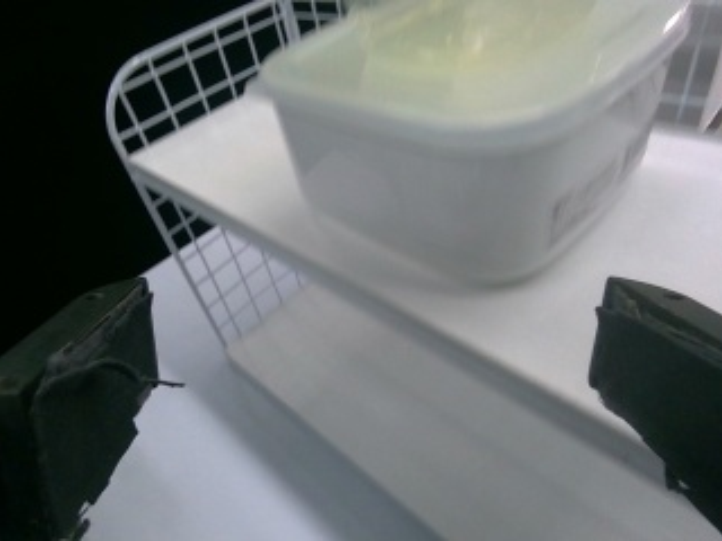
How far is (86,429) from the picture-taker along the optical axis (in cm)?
7.0

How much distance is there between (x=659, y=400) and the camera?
8.0cm

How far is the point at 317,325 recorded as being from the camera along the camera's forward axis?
0.42 m

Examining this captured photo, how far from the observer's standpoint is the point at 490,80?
142 millimetres

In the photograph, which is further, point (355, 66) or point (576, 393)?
point (355, 66)

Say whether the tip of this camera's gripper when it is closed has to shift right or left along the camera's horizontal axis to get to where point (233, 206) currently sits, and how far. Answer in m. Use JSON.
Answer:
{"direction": "left", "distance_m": 0.064}

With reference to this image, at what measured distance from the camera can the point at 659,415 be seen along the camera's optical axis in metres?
0.08

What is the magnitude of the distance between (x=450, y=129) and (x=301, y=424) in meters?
0.30

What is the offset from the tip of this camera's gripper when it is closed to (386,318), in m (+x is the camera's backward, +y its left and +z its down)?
(-0.066, -0.007, 0.011)

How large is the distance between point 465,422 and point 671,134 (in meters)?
0.21

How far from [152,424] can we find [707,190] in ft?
1.30

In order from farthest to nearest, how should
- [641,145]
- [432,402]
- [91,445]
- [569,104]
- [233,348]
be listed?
[233,348]
[432,402]
[641,145]
[569,104]
[91,445]

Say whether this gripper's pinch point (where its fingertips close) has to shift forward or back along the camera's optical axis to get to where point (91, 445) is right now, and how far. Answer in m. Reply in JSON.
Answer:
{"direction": "back", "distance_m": 0.042}

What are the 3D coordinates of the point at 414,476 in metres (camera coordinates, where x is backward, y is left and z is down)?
(-0.314, -0.033, 0.131)

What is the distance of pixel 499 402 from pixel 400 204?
0.745ft

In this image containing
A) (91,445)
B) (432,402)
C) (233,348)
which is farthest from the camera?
(233,348)

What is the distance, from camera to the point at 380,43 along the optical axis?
18.0 centimetres

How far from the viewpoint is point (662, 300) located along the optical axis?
82mm

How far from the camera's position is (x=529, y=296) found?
162 millimetres

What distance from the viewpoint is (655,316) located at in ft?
0.27

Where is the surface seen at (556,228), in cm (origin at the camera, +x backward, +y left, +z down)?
(-15.2, -5.9, -1.3)

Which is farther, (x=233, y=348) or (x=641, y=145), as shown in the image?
(x=233, y=348)

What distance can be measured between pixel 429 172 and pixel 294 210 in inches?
3.73

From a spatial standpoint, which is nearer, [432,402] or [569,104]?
[569,104]

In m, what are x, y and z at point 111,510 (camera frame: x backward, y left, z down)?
(-0.345, 0.182, 0.175)

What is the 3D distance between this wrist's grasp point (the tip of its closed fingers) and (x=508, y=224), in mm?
54

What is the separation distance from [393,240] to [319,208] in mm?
43
